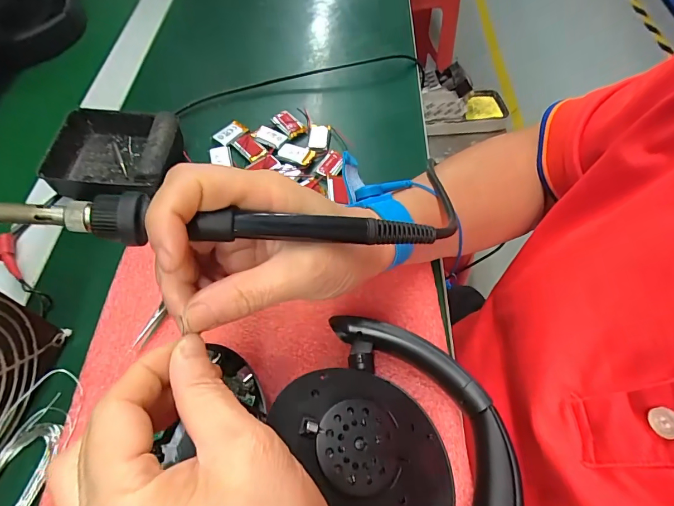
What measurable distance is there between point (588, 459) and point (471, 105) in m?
0.541

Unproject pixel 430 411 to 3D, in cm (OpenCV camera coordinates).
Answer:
(5.6, 9.5, 24.0)

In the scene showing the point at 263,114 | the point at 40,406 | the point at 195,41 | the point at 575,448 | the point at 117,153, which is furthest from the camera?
the point at 195,41

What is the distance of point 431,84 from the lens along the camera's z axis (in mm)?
567

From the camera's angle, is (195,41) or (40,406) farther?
(195,41)

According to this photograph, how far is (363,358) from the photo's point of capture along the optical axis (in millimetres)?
234

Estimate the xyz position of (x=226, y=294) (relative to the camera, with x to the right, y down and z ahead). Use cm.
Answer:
(-4.8, 1.8, 17.1)

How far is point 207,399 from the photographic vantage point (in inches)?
5.78

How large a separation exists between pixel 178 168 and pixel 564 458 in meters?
0.225

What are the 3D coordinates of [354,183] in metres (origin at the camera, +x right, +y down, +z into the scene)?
(0.011, -0.045, 0.256)

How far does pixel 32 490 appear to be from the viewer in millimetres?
213

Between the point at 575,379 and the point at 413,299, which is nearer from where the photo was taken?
the point at 575,379

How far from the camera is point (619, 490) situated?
16.9cm

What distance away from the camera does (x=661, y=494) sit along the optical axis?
0.155m

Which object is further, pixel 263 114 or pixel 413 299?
pixel 263 114

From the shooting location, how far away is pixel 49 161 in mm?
315

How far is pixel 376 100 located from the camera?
1.424ft

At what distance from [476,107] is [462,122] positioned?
0.040 meters

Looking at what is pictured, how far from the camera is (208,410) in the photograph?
14.4 cm

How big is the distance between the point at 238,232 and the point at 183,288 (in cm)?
3.5

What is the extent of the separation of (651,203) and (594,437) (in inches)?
4.62

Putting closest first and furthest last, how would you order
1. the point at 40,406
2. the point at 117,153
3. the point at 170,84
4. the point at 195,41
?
the point at 40,406, the point at 117,153, the point at 195,41, the point at 170,84

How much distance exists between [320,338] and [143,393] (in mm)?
130
